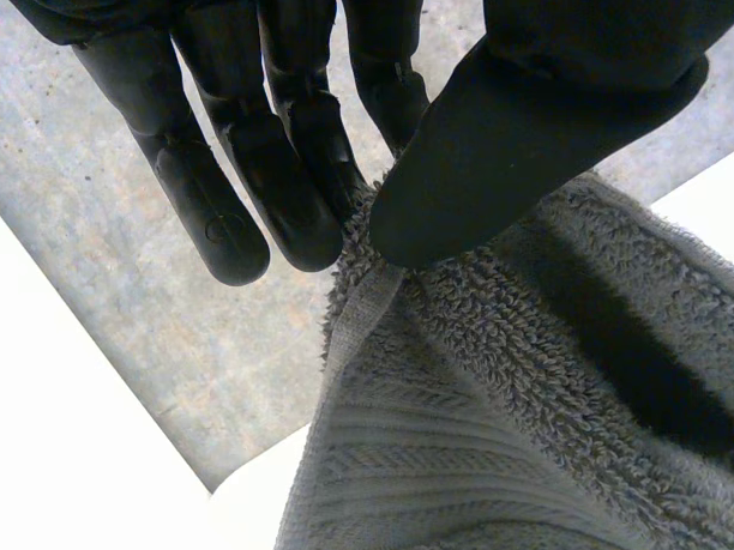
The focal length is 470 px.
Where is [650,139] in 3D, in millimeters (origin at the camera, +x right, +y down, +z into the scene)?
(439, -210, 726)

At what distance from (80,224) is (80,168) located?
7.6cm

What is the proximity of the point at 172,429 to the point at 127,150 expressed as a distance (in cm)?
40.6

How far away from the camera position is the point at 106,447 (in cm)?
55.0

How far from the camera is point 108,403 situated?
60.6 centimetres

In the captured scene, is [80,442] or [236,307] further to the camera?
[236,307]

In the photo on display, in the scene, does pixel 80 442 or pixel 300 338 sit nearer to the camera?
pixel 80 442

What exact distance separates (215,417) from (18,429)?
278mm

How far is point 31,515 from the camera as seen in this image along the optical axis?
414mm

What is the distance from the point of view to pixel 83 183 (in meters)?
0.63

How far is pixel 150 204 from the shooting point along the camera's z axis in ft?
2.12

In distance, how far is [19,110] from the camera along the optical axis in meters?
0.61

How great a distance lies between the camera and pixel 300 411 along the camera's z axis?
0.72 metres

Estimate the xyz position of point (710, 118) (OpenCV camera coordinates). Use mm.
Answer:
(539, -247, 736)

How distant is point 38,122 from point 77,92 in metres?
0.06

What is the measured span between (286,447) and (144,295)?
11.79 inches

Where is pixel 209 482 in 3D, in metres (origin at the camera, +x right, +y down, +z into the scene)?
(-0.239, 0.314, 0.705)

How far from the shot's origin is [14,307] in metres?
0.56

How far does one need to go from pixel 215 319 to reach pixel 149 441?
0.613 ft

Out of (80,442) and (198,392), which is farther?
(198,392)

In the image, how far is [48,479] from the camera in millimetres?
452
